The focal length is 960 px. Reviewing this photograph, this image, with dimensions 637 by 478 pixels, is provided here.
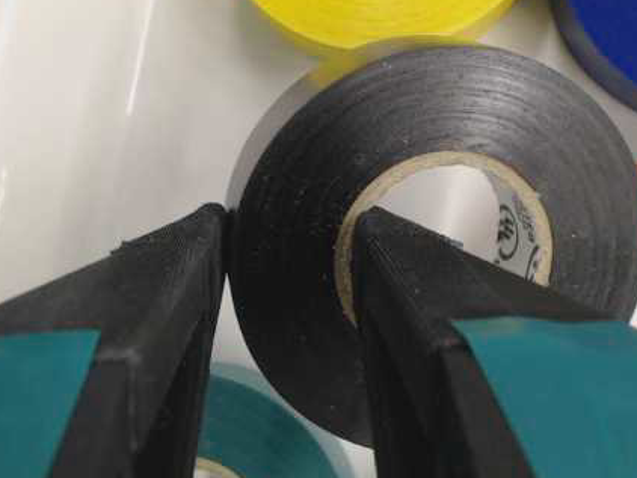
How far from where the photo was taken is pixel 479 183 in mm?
216

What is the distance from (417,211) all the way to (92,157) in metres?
0.075

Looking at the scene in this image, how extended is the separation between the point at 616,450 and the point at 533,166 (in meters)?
0.055

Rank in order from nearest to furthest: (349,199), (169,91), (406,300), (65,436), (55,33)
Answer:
(65,436) → (406,300) → (349,199) → (55,33) → (169,91)

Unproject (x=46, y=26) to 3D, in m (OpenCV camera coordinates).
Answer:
(-0.057, -0.045, 0.198)

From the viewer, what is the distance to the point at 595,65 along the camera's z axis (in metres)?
0.206

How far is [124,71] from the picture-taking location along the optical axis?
22.3 cm

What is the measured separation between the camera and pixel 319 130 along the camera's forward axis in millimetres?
135

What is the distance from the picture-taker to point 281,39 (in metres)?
0.221

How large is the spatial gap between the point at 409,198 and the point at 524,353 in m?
0.120

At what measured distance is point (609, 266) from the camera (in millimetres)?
141

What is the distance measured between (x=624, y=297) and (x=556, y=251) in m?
0.013

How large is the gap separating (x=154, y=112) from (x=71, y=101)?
22 mm

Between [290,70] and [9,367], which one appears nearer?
[9,367]

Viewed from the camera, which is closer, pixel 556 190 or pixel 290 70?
pixel 556 190

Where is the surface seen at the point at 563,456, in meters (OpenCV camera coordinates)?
(0.022, 0.020, 0.090)

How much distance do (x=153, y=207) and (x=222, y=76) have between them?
0.114 feet

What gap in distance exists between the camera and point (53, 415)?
0.089 metres

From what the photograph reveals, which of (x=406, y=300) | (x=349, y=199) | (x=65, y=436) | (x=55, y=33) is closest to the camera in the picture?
(x=65, y=436)

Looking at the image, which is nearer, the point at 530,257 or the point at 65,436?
the point at 65,436

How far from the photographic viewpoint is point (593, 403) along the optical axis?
0.300ft

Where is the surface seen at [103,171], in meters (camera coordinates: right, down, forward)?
(-0.050, -0.016, 0.222)

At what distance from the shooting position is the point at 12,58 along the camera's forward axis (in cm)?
19.1
